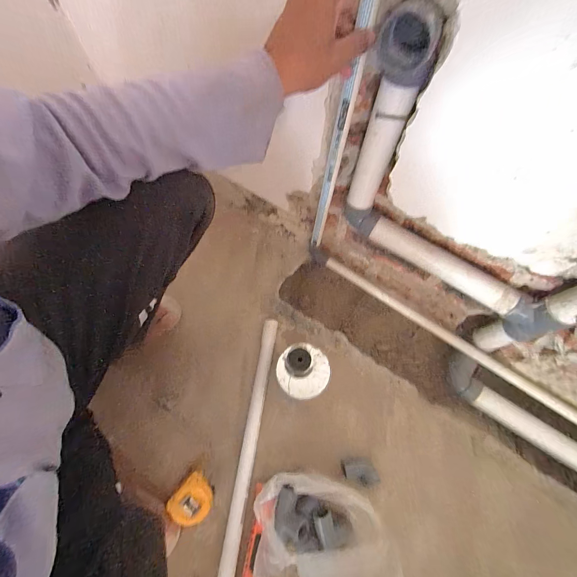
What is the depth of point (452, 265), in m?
0.52
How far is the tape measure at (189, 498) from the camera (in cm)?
48.0
